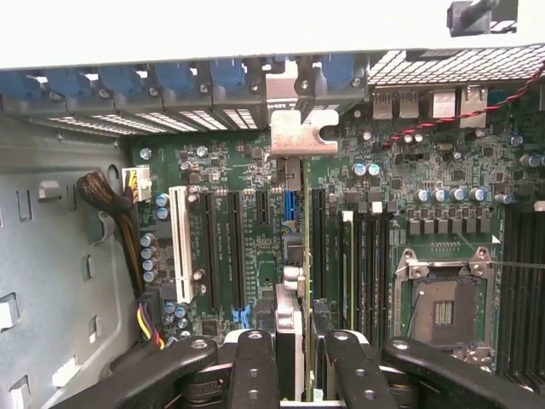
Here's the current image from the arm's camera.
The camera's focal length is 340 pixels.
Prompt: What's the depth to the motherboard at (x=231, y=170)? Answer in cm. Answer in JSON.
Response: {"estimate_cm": 24.7}

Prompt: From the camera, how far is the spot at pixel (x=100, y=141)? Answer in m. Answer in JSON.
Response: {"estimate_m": 0.216}

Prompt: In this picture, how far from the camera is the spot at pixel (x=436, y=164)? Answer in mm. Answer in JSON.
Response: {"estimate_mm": 244}

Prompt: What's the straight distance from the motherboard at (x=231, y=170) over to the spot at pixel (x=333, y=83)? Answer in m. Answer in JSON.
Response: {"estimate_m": 0.127}

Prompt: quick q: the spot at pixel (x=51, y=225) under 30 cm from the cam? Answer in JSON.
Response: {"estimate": true}

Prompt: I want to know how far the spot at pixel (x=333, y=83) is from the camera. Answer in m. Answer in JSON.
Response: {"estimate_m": 0.134}

